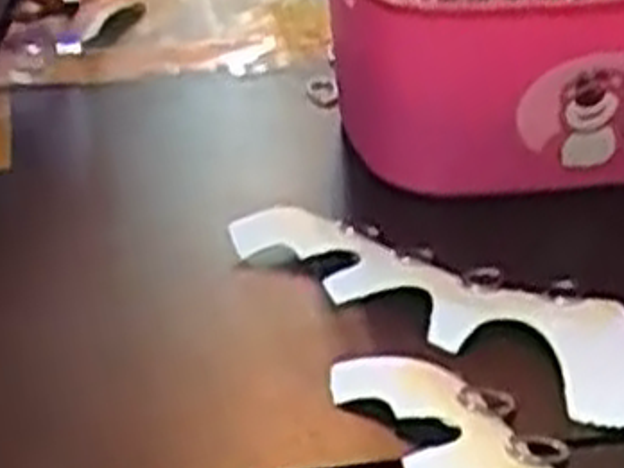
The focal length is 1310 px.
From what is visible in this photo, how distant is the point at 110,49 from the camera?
0.904 m

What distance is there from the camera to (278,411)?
57.5 cm

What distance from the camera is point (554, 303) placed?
631 millimetres

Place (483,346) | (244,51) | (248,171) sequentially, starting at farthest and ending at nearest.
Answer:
1. (244,51)
2. (248,171)
3. (483,346)

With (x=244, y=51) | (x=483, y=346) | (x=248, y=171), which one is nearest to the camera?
(x=483, y=346)

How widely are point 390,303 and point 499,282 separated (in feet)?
0.184

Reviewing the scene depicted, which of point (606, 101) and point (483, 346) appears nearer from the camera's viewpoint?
point (483, 346)

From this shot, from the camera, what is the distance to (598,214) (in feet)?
2.373

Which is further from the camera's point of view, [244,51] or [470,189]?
[244,51]

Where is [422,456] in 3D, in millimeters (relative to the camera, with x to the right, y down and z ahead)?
(45, 91, 539)

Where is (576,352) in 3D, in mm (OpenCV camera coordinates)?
(119, 53, 597)

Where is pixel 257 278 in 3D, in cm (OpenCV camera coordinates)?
(-2.9, 2.4, 68.9)

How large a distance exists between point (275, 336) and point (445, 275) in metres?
0.096

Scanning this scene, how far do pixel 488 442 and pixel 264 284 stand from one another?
182 mm

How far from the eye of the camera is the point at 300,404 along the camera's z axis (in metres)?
0.576

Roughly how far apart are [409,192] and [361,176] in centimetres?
3.0

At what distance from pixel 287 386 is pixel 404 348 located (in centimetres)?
5.6

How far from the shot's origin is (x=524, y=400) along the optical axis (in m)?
0.578

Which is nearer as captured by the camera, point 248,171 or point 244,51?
point 248,171

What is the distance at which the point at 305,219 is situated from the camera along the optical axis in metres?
0.698

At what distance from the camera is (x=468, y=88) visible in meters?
0.673

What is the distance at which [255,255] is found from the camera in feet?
2.244

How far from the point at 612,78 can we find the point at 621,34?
26 millimetres
